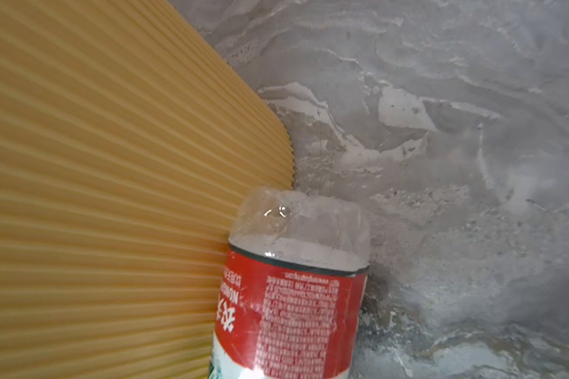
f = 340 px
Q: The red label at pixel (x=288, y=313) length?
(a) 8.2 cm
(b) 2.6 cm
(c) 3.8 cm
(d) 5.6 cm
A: (d) 5.6 cm
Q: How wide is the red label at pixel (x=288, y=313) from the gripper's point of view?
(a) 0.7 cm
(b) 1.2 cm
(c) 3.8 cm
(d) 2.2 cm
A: (c) 3.8 cm
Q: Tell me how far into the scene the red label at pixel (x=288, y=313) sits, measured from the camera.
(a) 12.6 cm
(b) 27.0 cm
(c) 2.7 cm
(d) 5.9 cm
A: (a) 12.6 cm
